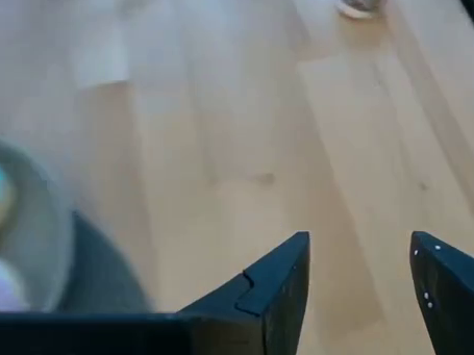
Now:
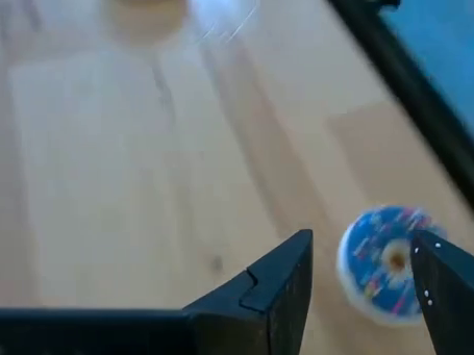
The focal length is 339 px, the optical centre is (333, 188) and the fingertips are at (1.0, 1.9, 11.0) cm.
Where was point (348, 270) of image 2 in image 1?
out of view
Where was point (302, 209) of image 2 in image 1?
[464, 161]
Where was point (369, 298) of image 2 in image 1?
out of view
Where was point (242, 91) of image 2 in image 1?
[427, 87]
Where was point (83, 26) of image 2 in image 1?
[330, 39]
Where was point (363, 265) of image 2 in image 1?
out of view
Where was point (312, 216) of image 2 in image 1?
[470, 165]
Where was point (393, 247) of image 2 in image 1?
out of view
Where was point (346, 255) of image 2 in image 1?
out of view
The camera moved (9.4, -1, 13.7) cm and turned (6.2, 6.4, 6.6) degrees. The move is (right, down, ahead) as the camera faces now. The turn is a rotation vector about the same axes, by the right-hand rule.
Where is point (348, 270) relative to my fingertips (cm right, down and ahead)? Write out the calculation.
Same point in image 1: out of view, so can't triangulate
Depth by eye ≈ 13.5 cm
Right of the camera = (x − centre x) × depth ÷ focal length = (348 − 333) × 13.5 ÷ 339 = 0.6 cm
Down from the camera = (y − centre y) × depth ÷ focal length = (270 − 188) × 13.5 ÷ 339 = 3.3 cm
From the fingertips = (right, down, depth) − fingertips = (0.6, 3.3, 13.5) − (1.0, 1.9, 11.0) = (-0.4, 1.4, 2.5) cm
Between the fingers? no
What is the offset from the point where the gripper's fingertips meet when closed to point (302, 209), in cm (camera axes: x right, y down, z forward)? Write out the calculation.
Same point in image 1: (464, 161)
Lens distortion: small
Without the rotation = (464, 161) rotated by (-6.2, -6.4, -6.6) degrees = (420, 186)
Disparity in x = 420 − 302 = 118 px
Pixels from centre = 420 − 333 = 87 px
Depth = (focal length × move right − pixels from centre × move ahead) ÷ disparity = (339 × 9.4 − 87 × 13.7) ÷ 118 = (3186.6 − 1191.9) ÷ 118 = 1994.7 ÷ 118 = 16.9 cm
Right of the camera = (x − centre x) × depth ÷ focal length = (302 − 333) × 16.9 ÷ 339 = -1.5 cm
Down from the camera = (y − centre y) × depth ÷ focal length = (209 − 188) × 16.9 ÷ 339 = 1.0 cm
From the fingertips = (right, down, depth) − fingertips = (-1.5, 1.0, 16.9) − (1.0, 1.9, 11.0) = (-2.5, -0.9, 5.9) cm
Between the fingers? no
